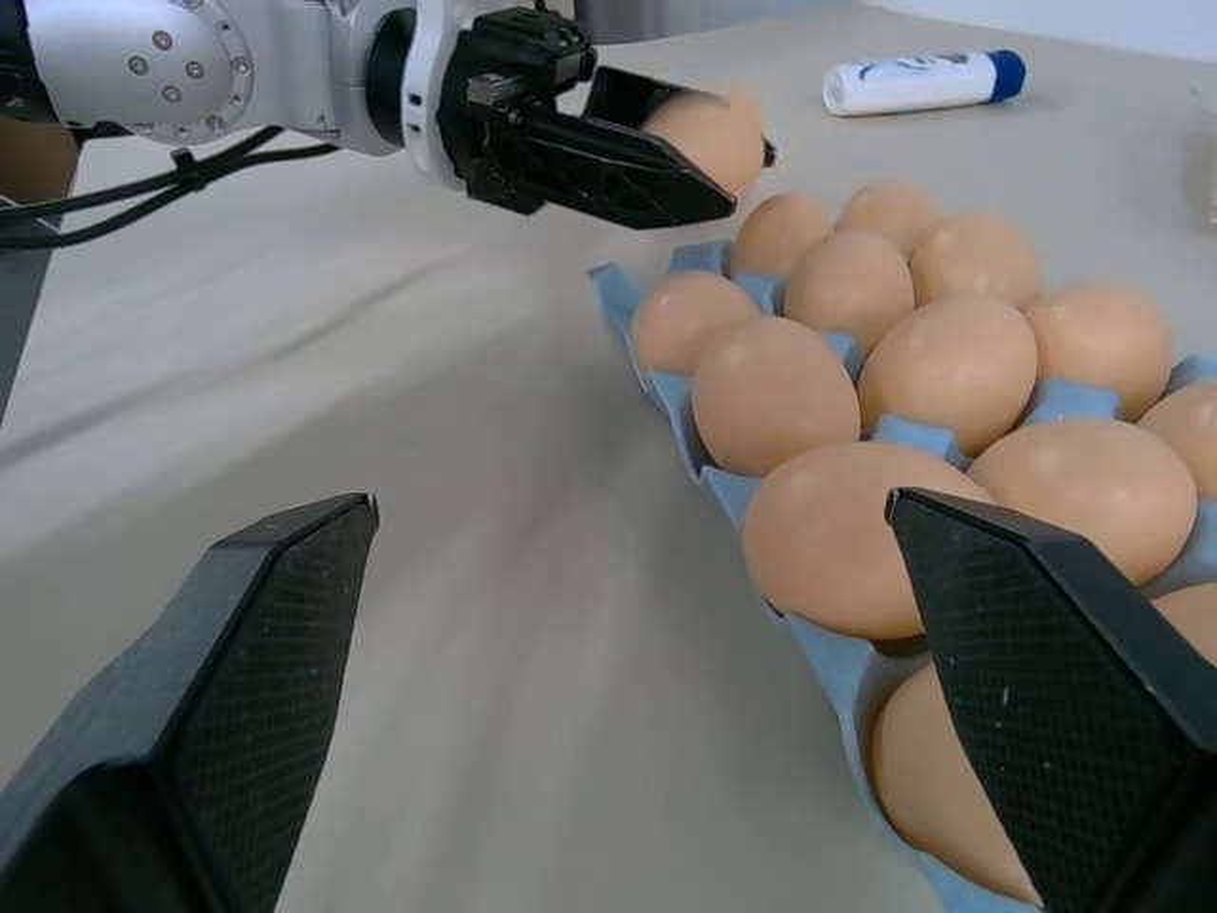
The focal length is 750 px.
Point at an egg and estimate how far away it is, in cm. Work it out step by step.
Location: (774, 398)
Endpoints: (696, 422), (843, 364)
Size in the image = sqrt((843 - 696)^2 + (422 - 364)^2) = 158 px
Physical size: about 3.9 cm
Depth = focal length * physical size / size in the image = 750 * 3.9 / 158 = 18.5 cm
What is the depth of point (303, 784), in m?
0.077
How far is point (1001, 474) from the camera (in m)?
0.159
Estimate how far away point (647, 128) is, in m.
0.253
